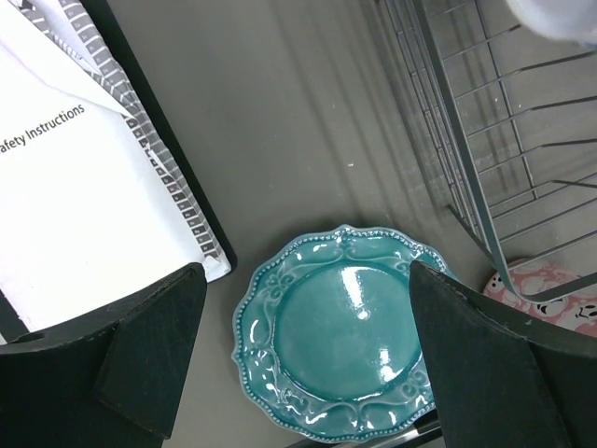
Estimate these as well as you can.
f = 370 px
Which is nearer to us in this shot, the spot at pixel (298, 290) or the spot at pixel (506, 423)?
[A] the spot at pixel (506, 423) [B] the spot at pixel (298, 290)
A
Find the distance between the spot at pixel (75, 91) and the spot at pixel (367, 39).
[A] 21.7 centimeters [B] 47.3 centimeters [C] 103.2 centimeters
A
What is the distance between the camera and the spot at pixel (220, 116)?
[A] 41.0 centimeters [B] 28.8 centimeters
B
Is it the spot at pixel (75, 91) or the spot at pixel (524, 117) that's farther from the camera?
[A] the spot at pixel (524, 117) [B] the spot at pixel (75, 91)
A
What's the camera's distance to the spot at pixel (367, 39)?
[A] 15.1 centimeters [B] 52.4 centimeters [C] 28.1 centimeters [D] 8.1 centimeters
C
